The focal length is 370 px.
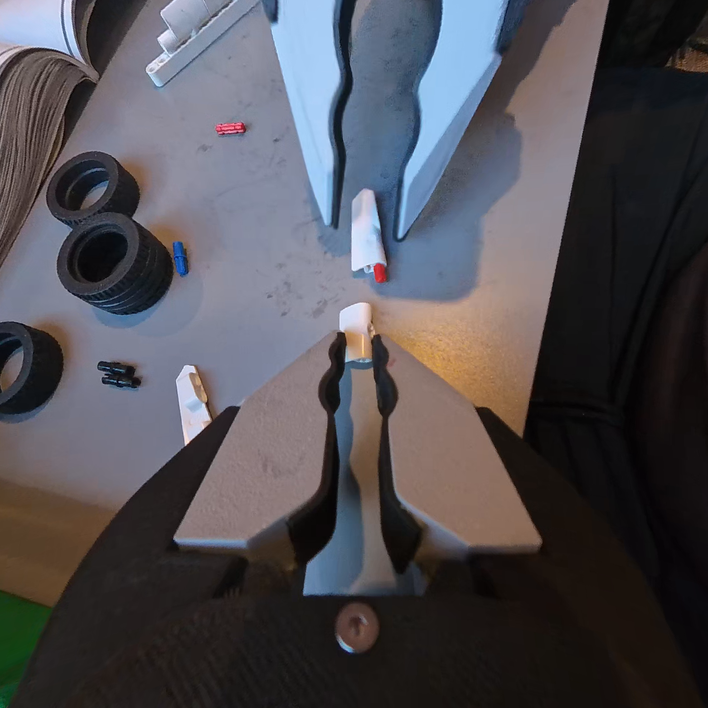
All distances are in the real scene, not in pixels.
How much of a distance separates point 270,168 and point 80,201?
0.110 metres

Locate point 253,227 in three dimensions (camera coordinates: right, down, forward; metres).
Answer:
(-0.049, -0.061, 0.185)

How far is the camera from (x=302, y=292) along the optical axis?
170 millimetres

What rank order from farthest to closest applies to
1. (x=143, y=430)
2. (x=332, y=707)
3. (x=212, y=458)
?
1. (x=143, y=430)
2. (x=212, y=458)
3. (x=332, y=707)

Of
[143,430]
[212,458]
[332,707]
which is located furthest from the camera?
[143,430]

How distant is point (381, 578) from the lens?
0.129m

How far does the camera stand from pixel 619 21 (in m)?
0.644

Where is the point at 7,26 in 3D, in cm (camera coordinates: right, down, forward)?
(-20.7, -19.4, 23.4)

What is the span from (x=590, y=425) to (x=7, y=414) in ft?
1.036

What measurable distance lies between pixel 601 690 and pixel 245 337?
0.514 feet

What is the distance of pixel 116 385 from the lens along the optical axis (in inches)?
6.60

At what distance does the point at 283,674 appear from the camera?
44 millimetres

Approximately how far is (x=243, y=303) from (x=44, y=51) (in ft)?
0.601

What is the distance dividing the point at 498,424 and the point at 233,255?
0.148 m

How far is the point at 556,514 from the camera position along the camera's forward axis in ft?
0.218

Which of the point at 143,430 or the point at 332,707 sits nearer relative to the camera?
the point at 332,707

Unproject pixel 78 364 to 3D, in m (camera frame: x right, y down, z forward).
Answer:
(-0.134, 0.006, 0.180)

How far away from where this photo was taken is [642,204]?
0.241 meters

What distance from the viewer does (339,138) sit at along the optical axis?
0.144m

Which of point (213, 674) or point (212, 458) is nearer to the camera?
point (213, 674)

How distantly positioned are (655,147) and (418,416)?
0.933 ft

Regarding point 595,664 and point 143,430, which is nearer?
point 595,664

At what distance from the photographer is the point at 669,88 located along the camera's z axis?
25.9cm
